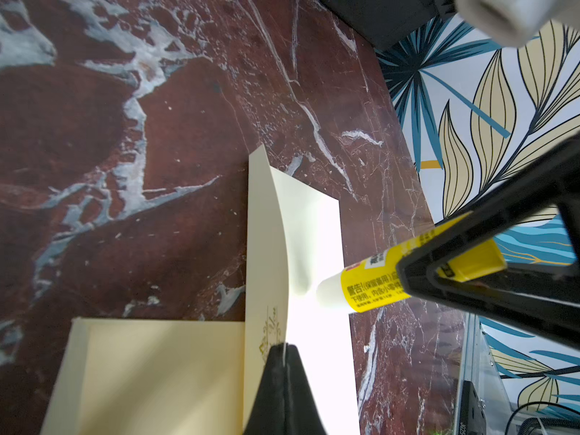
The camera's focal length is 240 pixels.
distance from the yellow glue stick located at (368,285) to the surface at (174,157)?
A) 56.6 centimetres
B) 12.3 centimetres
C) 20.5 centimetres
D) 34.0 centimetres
B)
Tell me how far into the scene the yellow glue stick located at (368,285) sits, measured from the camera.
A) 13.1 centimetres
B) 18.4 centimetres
A)
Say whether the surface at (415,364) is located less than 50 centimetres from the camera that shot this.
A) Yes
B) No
A)
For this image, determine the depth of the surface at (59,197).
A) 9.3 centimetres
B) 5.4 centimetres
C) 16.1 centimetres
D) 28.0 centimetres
A)
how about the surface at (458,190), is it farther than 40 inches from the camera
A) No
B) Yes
A)
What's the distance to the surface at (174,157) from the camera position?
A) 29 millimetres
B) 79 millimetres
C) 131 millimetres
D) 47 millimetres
C)
